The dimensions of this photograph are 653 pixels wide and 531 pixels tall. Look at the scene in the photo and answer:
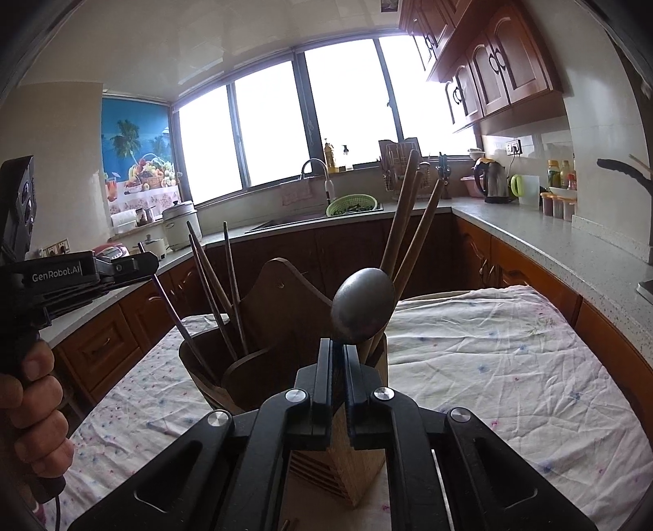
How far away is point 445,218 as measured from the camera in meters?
1.106

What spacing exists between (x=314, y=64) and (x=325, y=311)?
2.255 meters

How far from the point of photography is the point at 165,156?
174.8cm

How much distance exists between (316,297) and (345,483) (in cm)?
12.1

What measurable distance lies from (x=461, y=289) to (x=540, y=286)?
2.175 ft

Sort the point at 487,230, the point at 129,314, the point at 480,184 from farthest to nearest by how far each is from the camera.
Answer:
the point at 480,184, the point at 129,314, the point at 487,230

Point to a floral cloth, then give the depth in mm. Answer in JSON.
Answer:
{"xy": [489, 347], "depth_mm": 280}

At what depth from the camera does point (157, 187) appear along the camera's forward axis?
5.560 ft

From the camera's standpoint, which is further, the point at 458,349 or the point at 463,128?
the point at 463,128

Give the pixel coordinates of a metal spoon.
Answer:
(363,304)

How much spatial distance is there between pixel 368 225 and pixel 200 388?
1.138 m

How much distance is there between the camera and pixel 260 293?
178 millimetres

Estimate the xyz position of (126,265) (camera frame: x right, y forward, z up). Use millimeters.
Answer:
(-145, 134, 11)

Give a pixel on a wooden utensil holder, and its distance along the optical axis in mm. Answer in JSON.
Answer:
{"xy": [285, 326], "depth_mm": 172}

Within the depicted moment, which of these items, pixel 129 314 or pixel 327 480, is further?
pixel 129 314

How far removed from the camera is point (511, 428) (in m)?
0.165

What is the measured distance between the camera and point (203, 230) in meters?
2.031

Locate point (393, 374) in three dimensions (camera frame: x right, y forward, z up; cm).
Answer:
(7.5, 28.8, -11.5)

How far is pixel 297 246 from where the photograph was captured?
1.322 metres

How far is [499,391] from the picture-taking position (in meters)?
0.213
